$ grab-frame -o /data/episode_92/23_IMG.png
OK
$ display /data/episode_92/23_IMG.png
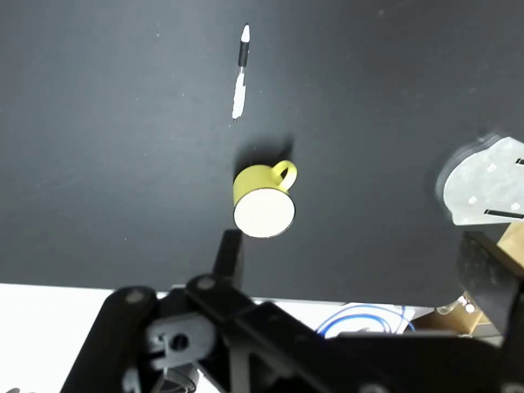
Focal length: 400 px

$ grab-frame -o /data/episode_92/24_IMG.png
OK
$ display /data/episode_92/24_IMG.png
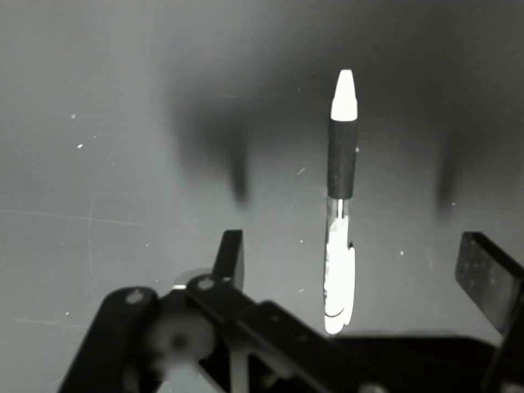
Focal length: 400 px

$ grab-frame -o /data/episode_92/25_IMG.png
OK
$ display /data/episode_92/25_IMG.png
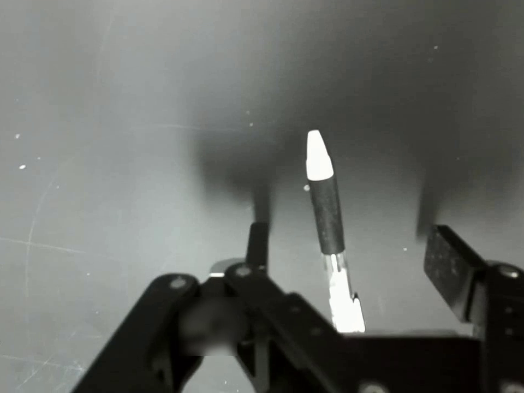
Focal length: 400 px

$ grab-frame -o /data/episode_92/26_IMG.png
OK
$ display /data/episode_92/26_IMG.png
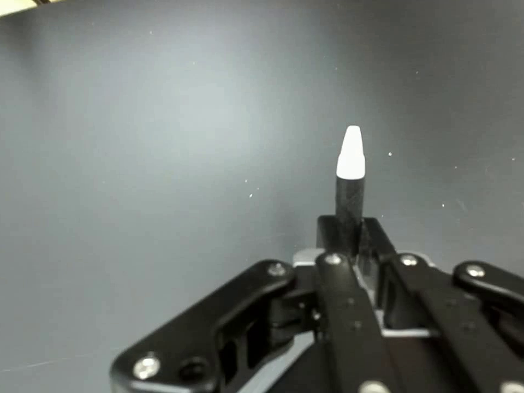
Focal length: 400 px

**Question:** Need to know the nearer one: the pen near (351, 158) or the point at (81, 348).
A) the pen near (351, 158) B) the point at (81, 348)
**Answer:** A)

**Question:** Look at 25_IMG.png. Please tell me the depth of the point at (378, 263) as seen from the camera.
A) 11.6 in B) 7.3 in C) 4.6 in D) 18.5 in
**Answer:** B)

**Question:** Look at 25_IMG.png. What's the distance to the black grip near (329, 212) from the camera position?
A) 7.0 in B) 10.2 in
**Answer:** A)

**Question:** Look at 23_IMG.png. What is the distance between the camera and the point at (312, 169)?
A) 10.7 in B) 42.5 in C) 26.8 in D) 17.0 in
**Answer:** C)

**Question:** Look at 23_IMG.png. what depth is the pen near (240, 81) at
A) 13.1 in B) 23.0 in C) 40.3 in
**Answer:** B)

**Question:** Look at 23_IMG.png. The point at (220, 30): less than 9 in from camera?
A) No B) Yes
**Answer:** A)

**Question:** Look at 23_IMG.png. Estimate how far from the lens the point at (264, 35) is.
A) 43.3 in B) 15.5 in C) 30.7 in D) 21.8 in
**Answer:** D)

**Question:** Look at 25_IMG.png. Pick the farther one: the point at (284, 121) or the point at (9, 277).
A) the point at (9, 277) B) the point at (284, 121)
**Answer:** A)

